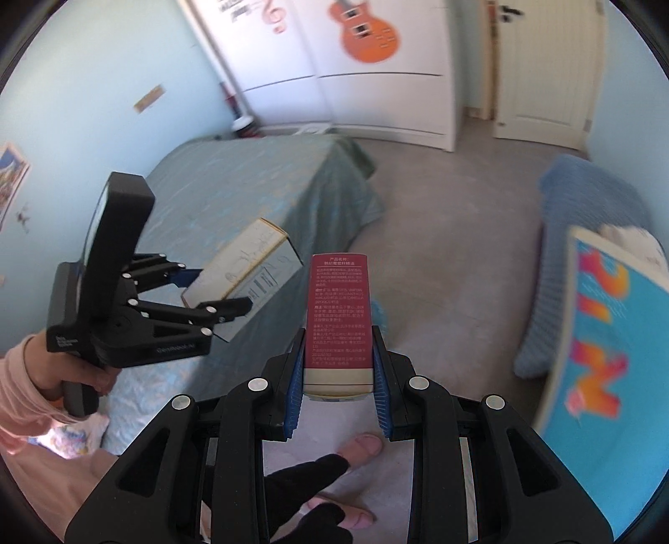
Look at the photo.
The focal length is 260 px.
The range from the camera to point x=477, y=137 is 1352 mm.
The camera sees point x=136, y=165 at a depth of 1313 mm.
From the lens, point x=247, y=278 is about 205 mm away.
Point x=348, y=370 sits 102 mm from the camera.
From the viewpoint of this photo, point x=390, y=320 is 972 mm away.
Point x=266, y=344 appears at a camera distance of 860 mm.
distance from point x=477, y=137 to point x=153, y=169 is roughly 2323 mm
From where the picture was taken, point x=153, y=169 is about 1448 mm away.
